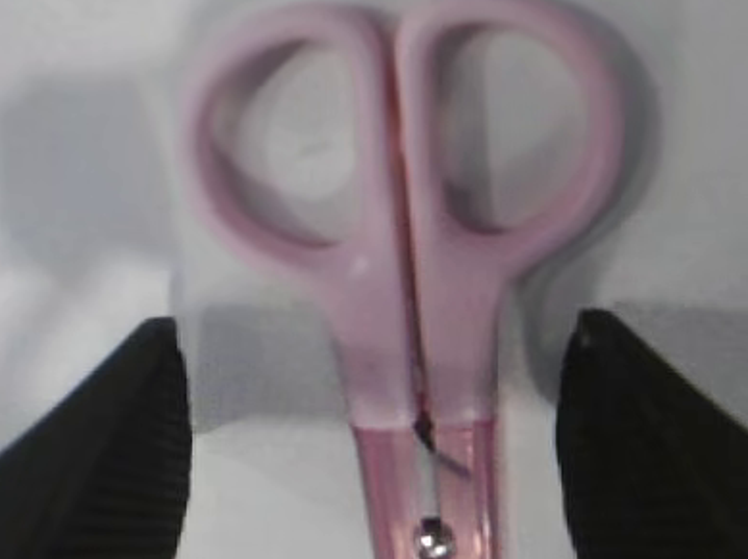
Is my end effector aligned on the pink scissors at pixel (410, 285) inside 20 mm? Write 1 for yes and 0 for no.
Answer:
1
